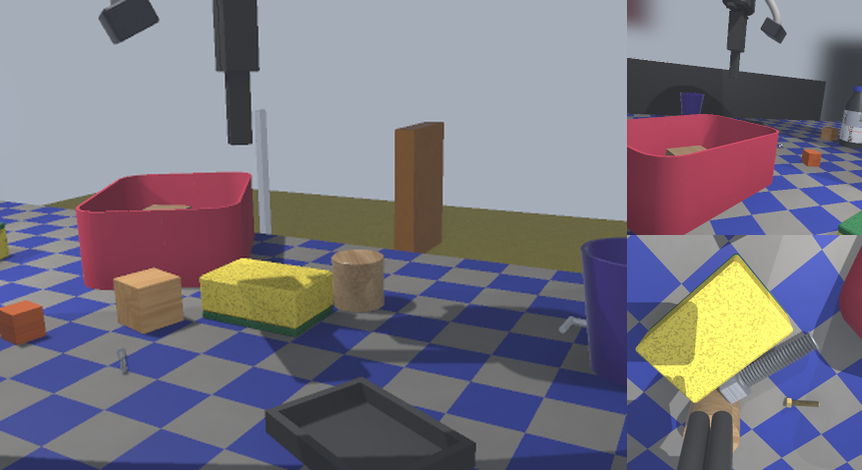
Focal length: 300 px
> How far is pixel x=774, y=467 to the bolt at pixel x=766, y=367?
About 12.2 cm.
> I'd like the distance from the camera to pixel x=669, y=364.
About 20.6 cm.
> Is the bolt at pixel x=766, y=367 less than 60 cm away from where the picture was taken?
Yes.
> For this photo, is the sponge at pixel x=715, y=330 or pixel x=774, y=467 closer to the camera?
The sponge at pixel x=715, y=330.
